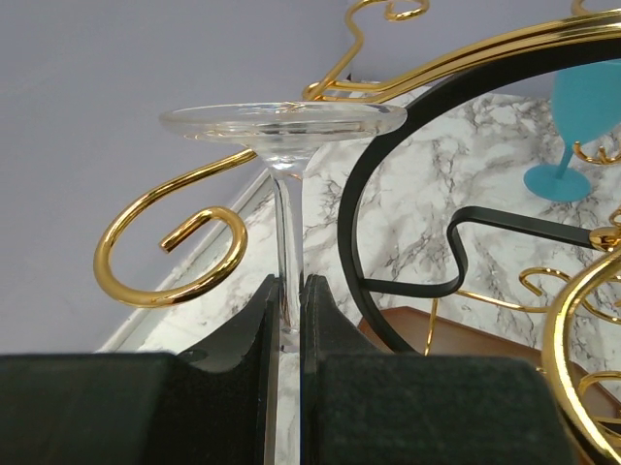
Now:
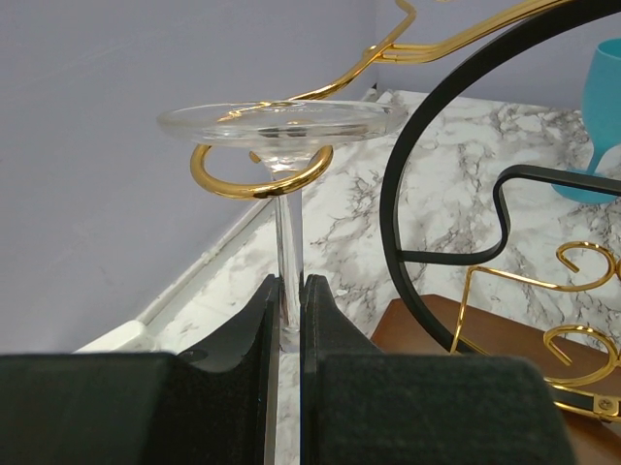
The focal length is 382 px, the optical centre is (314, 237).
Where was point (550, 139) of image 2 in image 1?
[524, 131]
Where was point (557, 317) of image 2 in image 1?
[526, 325]
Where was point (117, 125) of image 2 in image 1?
[66, 151]
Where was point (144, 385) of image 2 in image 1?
on the gripper
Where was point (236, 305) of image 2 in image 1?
[207, 324]
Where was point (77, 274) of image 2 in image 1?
[36, 308]
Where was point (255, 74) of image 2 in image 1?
[217, 79]
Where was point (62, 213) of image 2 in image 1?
[13, 249]
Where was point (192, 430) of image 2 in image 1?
on the gripper
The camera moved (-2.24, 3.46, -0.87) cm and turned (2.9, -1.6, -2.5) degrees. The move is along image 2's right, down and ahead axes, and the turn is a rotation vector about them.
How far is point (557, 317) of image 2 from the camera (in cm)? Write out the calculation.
Same point in image 1: (526, 325)
Lens distortion: small
With the camera's turn undone = (526, 325) rotated by (-2.9, 1.6, 2.5) degrees = (539, 357)
Shift in y = 357 - 317 = 40 px
Pixels from centre = 357 - 237 = 120 px
Depth = (focal length * move down - pixels from centre * move ahead) / shift = (382 * 3.46 - 120 * (-0.87)) / 40 = (1321.72 - (-104.4)) / 40 = 1426.12 / 40 = 35.7 cm
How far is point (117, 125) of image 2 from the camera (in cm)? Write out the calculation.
Same point in image 1: (66, 151)
Lens distortion: small
With the camera's turn undone = (66, 151) rotated by (-2.9, 1.6, 2.5) degrees = (87, 162)
Shift in y = 162 - 125 = 37 px
Pixels from centre = 162 - 237 = -75 px
Depth = (focal length * move down - pixels from centre * move ahead) / shift = (382 * 3.46 - (-75) * (-0.87)) / 37 = (1321.72 - 65.25) / 37 = 1256.47 / 37 = 34.0 cm
